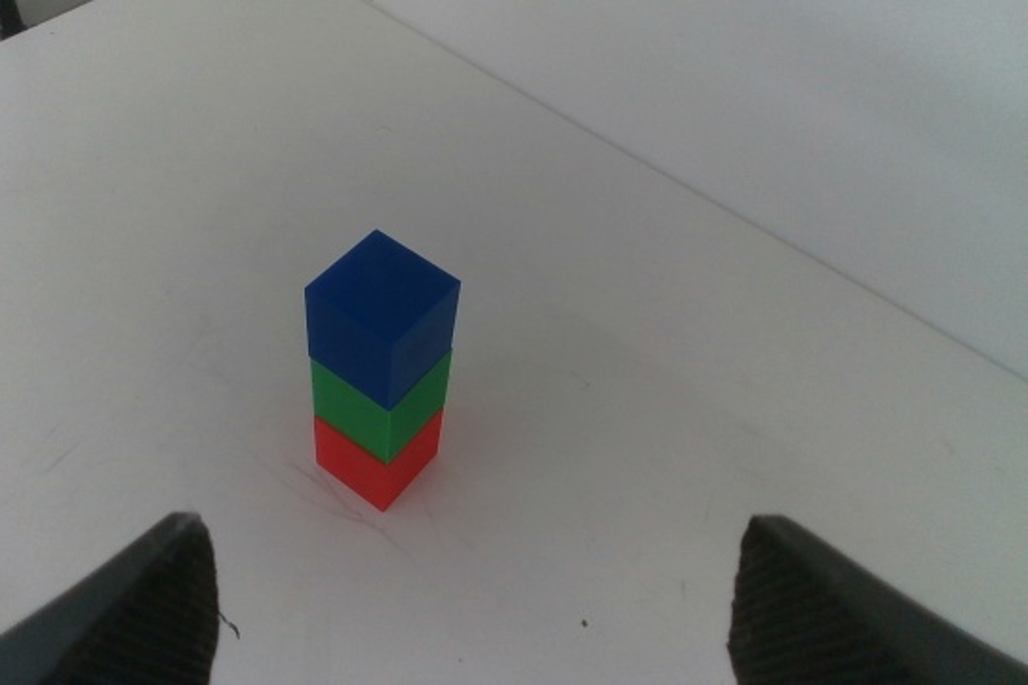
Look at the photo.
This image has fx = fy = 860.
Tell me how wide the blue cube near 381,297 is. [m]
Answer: ~0.068 metres
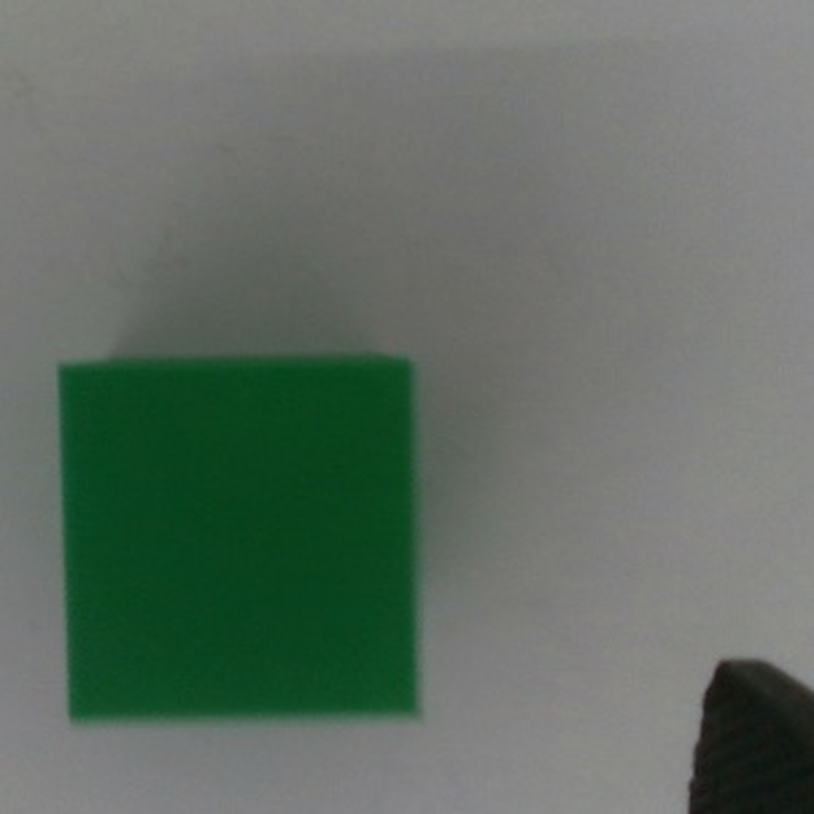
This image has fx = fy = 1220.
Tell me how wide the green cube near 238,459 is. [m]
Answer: ~0.052 metres
